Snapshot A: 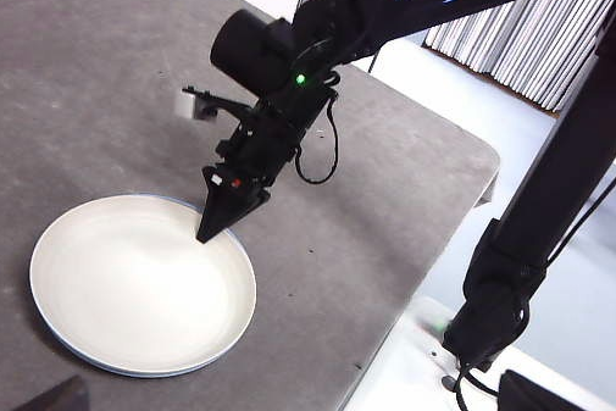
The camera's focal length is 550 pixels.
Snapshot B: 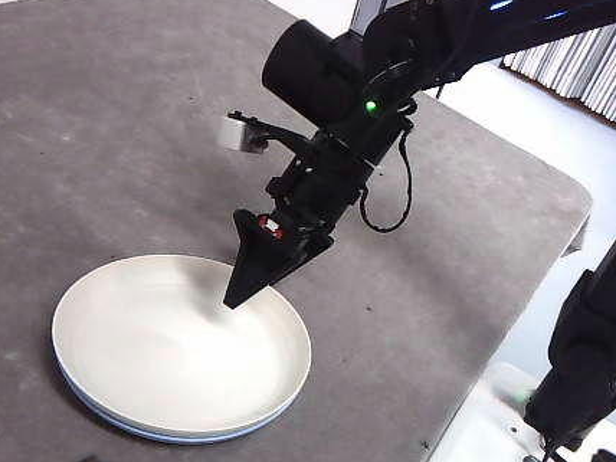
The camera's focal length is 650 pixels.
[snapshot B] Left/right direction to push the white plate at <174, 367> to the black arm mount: right.
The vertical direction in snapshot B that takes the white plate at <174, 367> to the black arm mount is up.
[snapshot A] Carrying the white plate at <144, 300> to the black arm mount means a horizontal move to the right in the frame.
